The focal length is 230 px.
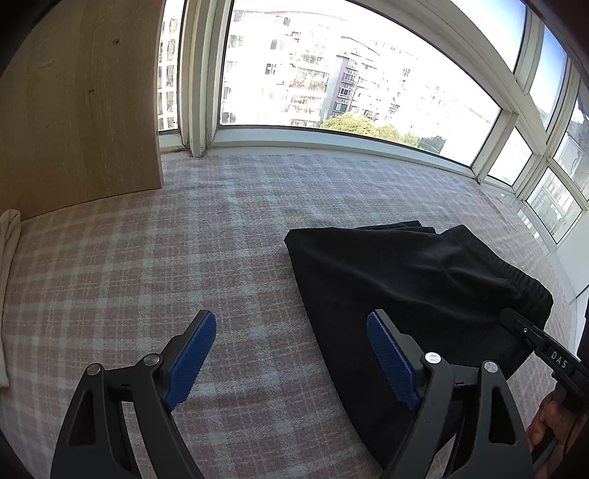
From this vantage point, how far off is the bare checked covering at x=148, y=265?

181 millimetres.

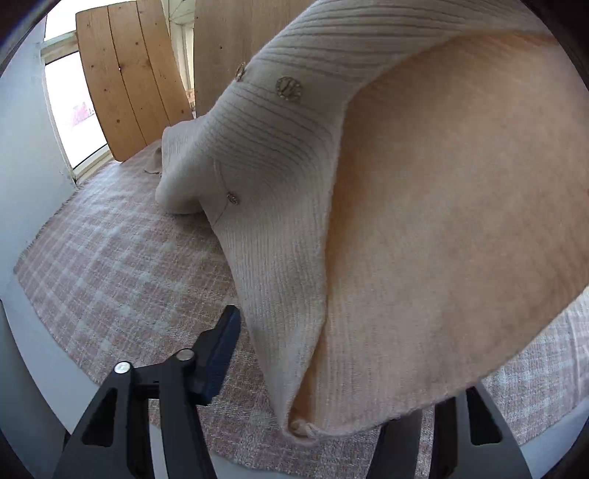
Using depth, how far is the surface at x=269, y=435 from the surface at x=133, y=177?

393 millimetres.

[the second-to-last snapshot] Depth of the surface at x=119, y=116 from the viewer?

168 millimetres.

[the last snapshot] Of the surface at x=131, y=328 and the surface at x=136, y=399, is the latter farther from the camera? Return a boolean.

False

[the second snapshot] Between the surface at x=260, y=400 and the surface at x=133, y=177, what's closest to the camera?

The surface at x=260, y=400.

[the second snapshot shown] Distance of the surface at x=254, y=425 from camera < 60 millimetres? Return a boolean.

False

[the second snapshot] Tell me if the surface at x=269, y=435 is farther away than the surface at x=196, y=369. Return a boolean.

True

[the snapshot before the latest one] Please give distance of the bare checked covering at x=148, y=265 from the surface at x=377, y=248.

234 millimetres.

